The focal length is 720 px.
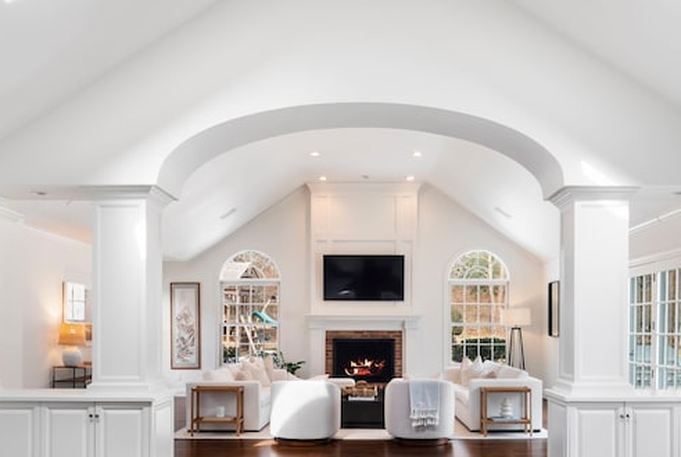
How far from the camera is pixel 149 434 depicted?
5278 mm

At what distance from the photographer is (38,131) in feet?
18.2

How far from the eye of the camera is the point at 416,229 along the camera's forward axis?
12.1 m

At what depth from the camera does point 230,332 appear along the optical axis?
40.8 ft

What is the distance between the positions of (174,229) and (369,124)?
189 inches

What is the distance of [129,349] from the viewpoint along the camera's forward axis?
5385 mm

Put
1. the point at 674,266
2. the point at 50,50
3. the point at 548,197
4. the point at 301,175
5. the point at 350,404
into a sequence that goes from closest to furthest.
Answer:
the point at 50,50 → the point at 548,197 → the point at 674,266 → the point at 350,404 → the point at 301,175

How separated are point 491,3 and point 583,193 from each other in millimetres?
1606

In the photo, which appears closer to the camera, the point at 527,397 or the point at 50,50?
the point at 50,50

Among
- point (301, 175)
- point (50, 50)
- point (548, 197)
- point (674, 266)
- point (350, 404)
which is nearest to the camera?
point (50, 50)

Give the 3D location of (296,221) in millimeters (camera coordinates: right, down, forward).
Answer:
(-764, -118, 12414)

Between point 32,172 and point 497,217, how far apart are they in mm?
7428

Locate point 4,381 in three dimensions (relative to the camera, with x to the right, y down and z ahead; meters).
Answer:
(-3.03, 1.38, 6.54)

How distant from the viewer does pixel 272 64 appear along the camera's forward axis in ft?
18.3

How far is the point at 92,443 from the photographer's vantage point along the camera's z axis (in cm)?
530

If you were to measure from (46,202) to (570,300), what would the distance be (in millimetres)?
4984

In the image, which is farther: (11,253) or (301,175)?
(301,175)

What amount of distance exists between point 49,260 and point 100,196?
3690 millimetres

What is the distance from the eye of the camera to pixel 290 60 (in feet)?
18.3

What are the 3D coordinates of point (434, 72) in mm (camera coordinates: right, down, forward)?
(724, -1190, 5516)

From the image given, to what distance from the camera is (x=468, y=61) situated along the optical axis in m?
5.52

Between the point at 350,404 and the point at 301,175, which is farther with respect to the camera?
the point at 301,175

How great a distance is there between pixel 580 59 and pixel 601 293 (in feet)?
5.90
